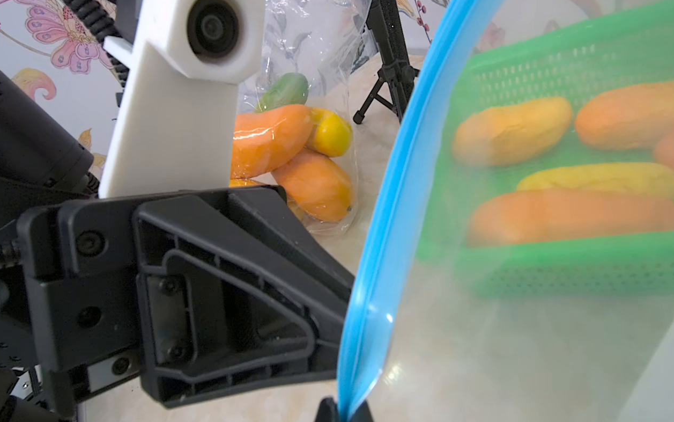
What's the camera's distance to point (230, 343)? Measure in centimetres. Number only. 12.6
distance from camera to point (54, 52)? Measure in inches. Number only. 21.5
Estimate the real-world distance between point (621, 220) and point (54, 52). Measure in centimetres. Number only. 71.8
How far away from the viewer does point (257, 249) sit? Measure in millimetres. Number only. 109
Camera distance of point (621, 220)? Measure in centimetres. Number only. 24.8
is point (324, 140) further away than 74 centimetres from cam No.
